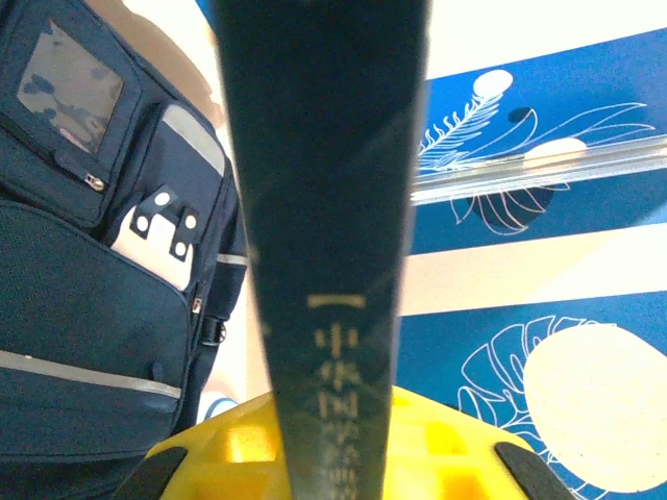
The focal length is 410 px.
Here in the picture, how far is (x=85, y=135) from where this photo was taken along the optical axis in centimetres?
32.1

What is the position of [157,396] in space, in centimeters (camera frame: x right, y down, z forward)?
(-15.9, 13.4, 36.6)

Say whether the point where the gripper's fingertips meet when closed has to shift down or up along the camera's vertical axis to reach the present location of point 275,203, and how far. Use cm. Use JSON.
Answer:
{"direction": "up", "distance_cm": 4.0}

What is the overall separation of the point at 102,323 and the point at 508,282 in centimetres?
62.5

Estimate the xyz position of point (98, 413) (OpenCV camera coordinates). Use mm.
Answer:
(-174, 122, 300)

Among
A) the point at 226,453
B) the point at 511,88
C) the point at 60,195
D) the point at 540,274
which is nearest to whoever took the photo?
the point at 226,453

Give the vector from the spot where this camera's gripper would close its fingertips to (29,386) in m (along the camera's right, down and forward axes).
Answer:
(-0.186, 0.050, 0.152)

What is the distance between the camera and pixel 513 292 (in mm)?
705

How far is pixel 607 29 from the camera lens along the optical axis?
1.553 feet

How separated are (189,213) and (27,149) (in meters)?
0.194

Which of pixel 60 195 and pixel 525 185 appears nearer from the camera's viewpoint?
pixel 60 195

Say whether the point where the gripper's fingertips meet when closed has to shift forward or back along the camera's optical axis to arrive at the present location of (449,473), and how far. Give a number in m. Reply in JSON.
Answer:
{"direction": "back", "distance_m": 0.036}

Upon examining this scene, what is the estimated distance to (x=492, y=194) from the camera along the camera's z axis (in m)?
0.768

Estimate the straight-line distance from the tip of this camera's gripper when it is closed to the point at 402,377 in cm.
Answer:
65.1

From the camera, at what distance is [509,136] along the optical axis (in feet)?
2.180

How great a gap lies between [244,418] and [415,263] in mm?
713

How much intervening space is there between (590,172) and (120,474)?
80.3 cm

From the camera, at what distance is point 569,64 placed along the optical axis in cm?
52.0

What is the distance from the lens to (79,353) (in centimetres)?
28.9

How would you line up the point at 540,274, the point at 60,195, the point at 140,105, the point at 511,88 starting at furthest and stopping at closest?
the point at 540,274
the point at 511,88
the point at 140,105
the point at 60,195

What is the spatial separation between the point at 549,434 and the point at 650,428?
135 mm

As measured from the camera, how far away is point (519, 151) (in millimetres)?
706

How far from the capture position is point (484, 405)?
2.170 ft

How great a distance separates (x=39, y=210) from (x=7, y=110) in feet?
0.216

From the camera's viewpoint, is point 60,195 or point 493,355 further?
point 493,355

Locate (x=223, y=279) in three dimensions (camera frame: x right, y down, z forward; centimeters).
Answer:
(-13.9, 4.0, 51.5)

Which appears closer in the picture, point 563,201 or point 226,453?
point 226,453
